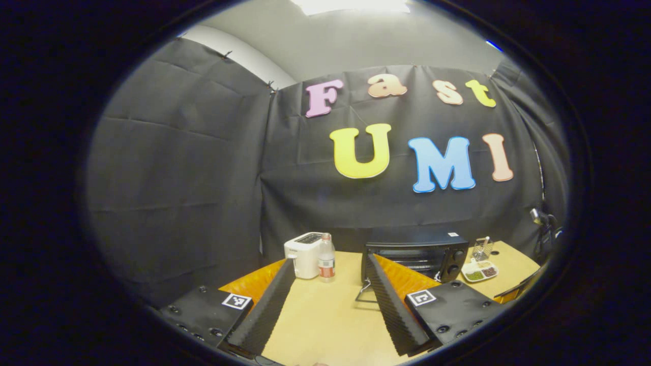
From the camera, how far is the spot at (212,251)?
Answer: Approximately 66.1 centimetres
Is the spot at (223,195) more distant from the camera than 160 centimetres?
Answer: No
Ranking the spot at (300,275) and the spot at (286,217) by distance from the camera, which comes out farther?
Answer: The spot at (286,217)
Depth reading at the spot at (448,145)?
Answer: Approximately 69.2 centimetres
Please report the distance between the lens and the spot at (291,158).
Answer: Approximately 104.6 centimetres
